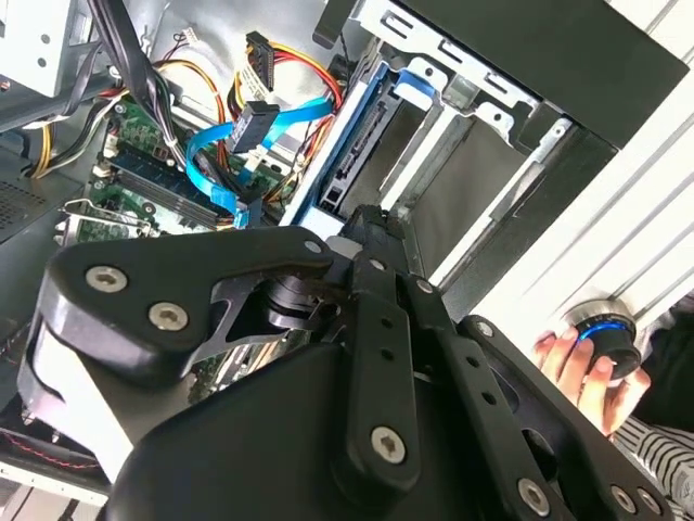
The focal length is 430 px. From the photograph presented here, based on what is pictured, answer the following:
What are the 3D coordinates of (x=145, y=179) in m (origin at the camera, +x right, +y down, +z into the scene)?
(-0.154, -0.061, 0.331)

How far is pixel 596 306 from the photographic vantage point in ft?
1.374

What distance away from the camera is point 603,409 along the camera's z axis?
0.422 metres

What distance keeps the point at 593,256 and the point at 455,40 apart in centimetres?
31.8

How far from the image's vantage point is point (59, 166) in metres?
0.345

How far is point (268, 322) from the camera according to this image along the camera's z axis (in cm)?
10.8

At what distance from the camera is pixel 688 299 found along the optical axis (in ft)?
2.187

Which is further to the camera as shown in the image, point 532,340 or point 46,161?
point 532,340

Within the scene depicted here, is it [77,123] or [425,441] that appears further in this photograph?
[77,123]

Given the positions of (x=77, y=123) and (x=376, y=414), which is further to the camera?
(x=77, y=123)

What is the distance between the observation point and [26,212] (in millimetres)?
317

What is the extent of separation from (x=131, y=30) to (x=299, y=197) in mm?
112

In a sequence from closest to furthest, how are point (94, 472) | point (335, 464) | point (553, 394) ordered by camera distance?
point (335, 464) < point (553, 394) < point (94, 472)

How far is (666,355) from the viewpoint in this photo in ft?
2.232

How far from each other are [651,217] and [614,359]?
134mm

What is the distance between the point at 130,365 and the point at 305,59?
7.72 inches

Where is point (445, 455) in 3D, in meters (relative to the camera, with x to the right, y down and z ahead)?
(0.018, 0.034, 0.075)

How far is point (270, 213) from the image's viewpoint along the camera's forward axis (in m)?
0.298

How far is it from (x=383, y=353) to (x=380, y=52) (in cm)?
16.5

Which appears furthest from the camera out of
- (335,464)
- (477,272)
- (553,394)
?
(477,272)

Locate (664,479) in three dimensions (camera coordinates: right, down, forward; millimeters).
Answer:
(480, 332, 640)

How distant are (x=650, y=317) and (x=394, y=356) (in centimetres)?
46.5

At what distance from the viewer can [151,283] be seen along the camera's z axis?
7.5cm
